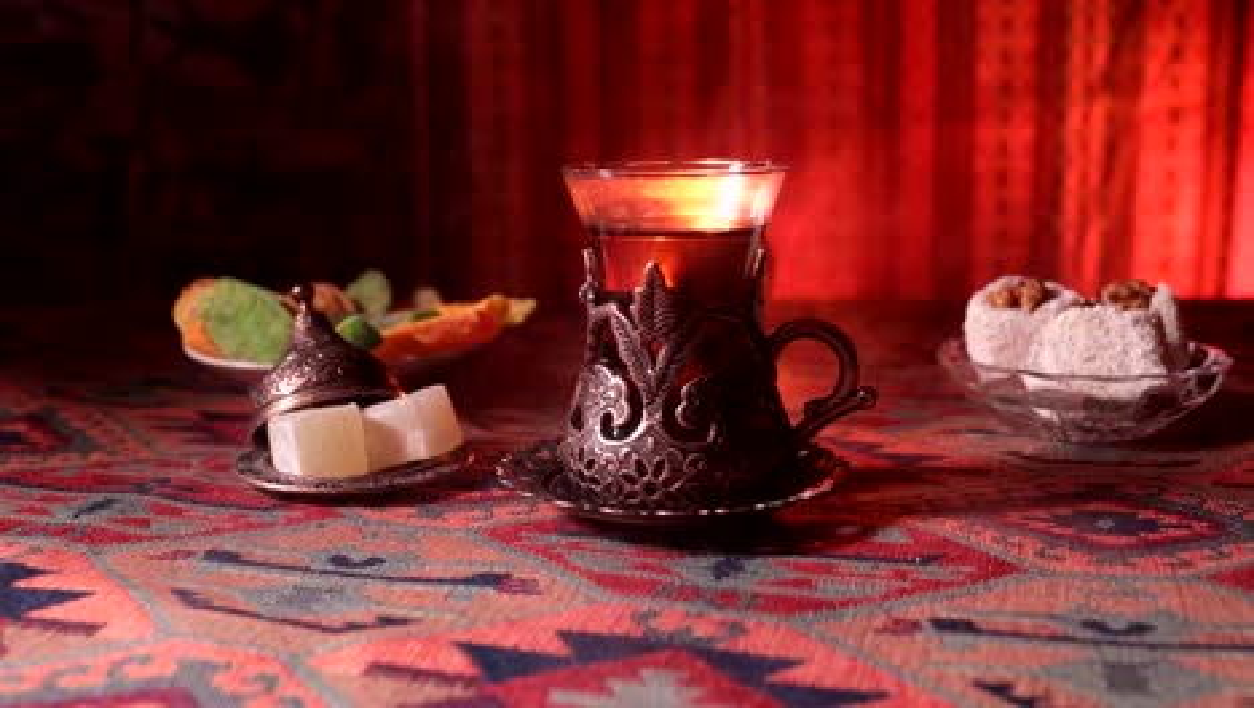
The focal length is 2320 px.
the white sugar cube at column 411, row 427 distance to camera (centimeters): 78.9
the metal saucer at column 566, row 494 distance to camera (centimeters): 73.3
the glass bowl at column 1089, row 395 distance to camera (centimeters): 83.4
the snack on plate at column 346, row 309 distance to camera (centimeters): 100.5
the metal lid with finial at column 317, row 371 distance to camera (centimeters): 79.5
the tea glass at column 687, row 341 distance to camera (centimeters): 71.5
